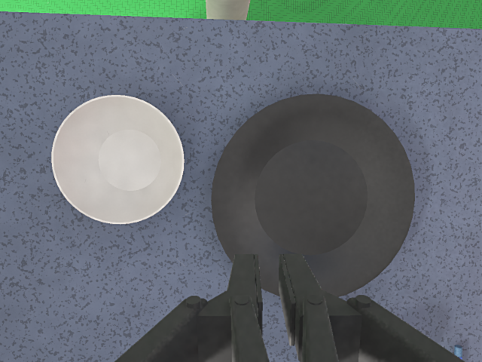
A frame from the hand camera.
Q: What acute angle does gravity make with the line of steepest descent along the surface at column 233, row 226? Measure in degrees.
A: 74
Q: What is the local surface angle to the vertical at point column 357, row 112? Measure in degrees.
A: 74
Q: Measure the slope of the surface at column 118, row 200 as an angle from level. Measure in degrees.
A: 47
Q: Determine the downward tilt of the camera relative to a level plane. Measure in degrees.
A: 84
